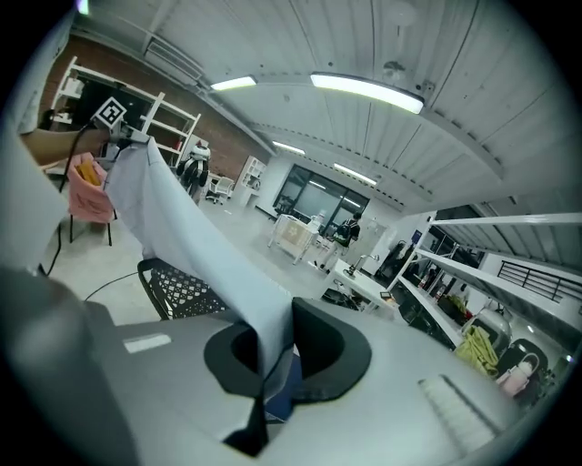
**what depth is pixel (308, 105) at**
1.97 meters.

**Find the distance between pixel (367, 308) and the camera.**
1.67 meters.

**Quick one: pixel (297, 268) nearer the lens than pixel (291, 277)? (yes/no)**
No.

**Is pixel (281, 272) or is pixel (393, 268) the farther one from the camera?**
Pixel (393, 268).

**Quick one: depth of pixel (314, 272)?**
2.88 meters.

